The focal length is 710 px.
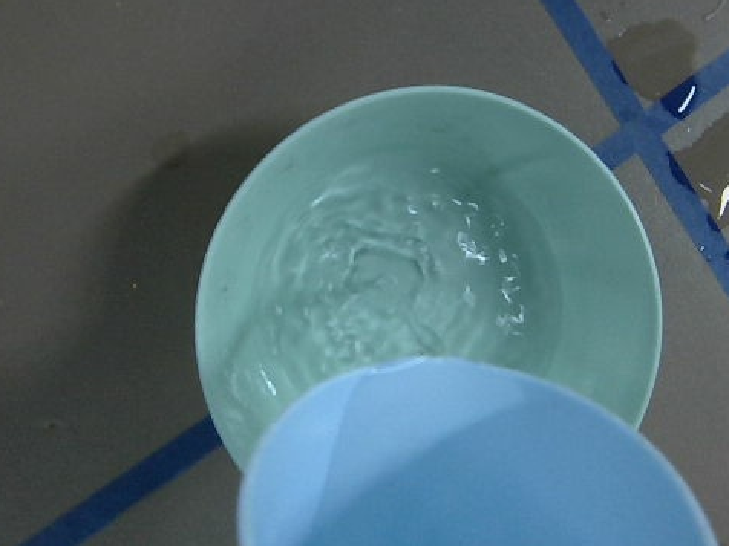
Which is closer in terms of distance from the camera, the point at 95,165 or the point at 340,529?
the point at 340,529

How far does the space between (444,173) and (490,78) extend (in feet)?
0.13

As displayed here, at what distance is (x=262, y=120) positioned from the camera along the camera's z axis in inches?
8.51

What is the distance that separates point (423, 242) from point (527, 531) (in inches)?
3.69

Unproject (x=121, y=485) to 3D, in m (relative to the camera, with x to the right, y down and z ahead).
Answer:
(-0.073, 0.064, 0.216)

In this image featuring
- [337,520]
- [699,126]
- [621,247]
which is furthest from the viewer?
[699,126]

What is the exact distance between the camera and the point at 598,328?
0.20m

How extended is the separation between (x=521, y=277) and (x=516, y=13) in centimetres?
8.6

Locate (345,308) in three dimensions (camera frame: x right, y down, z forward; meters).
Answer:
(-0.006, 0.011, 0.218)

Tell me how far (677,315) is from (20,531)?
21.6 centimetres

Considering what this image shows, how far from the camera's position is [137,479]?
0.711 feet

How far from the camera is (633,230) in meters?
0.18

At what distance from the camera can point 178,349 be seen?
0.22 meters

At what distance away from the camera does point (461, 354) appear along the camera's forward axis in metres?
0.22

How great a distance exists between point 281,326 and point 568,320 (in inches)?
3.42

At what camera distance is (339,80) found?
21.8 cm

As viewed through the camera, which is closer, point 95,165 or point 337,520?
point 337,520

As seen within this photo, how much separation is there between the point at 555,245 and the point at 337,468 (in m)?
0.10

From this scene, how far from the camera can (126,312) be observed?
0.702ft

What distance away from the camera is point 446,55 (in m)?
0.22

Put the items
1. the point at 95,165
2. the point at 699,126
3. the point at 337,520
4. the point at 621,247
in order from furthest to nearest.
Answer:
the point at 699,126 > the point at 95,165 > the point at 621,247 > the point at 337,520

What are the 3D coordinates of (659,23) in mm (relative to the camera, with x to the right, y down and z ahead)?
(98, -83, 230)

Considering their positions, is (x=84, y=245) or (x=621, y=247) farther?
(x=84, y=245)
